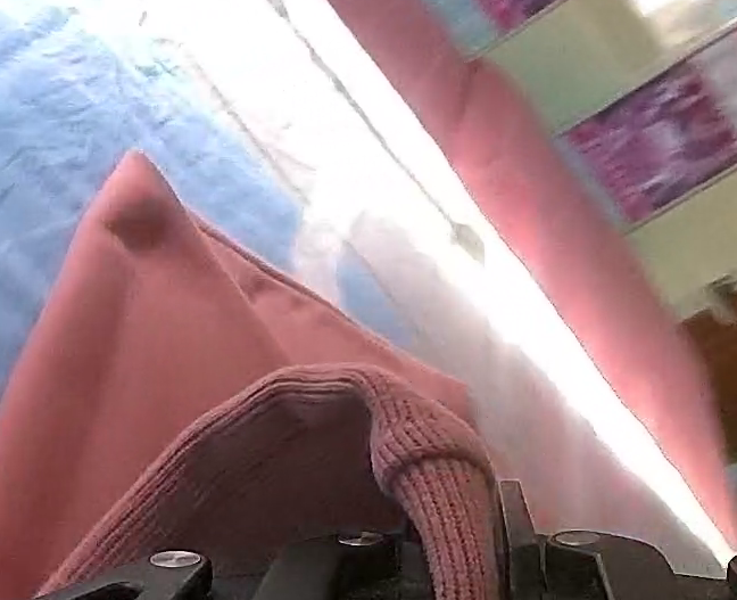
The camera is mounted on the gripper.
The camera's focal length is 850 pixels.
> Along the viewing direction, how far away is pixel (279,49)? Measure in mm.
~461 mm.
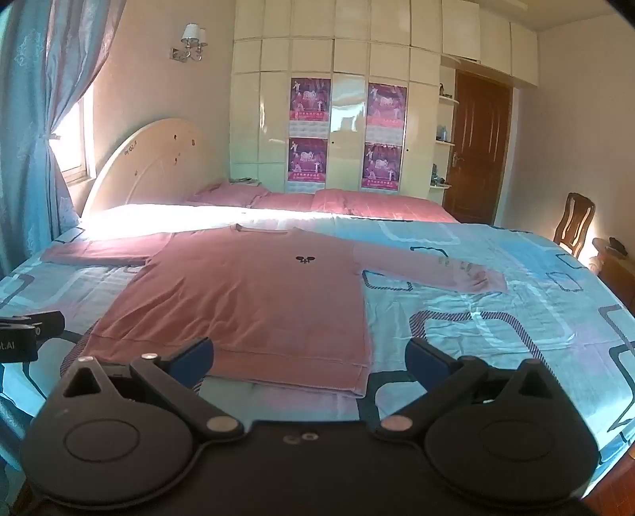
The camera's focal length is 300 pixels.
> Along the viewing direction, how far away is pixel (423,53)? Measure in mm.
~2275 mm.
